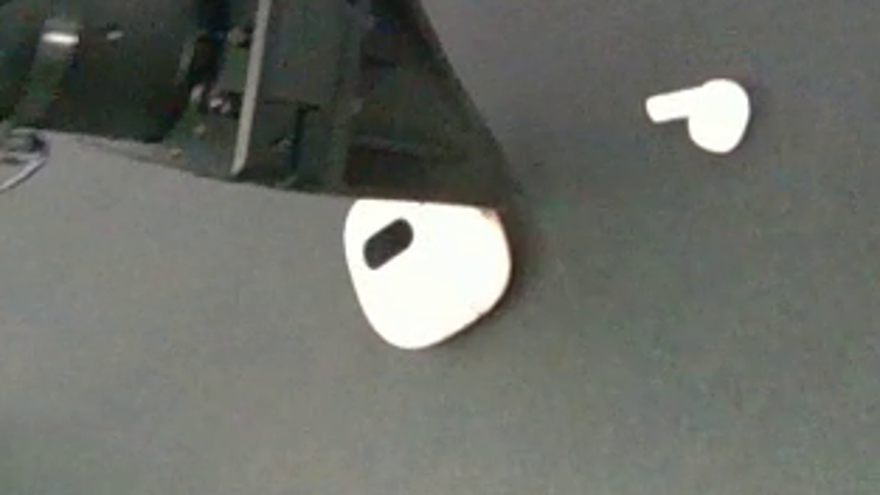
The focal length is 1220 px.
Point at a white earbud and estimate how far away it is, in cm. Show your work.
Position in the image: (712, 108)
Edges: (650, 116), (749, 116)
Size in the image = 749 - 650 = 99 px
Actual size: about 2.8 cm
Depth = focal length * actual size / size in the image = 1220 * 2.8 / 99 = 34.5 cm
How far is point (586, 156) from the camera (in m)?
0.357
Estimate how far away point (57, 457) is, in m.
0.405
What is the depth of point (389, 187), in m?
0.310
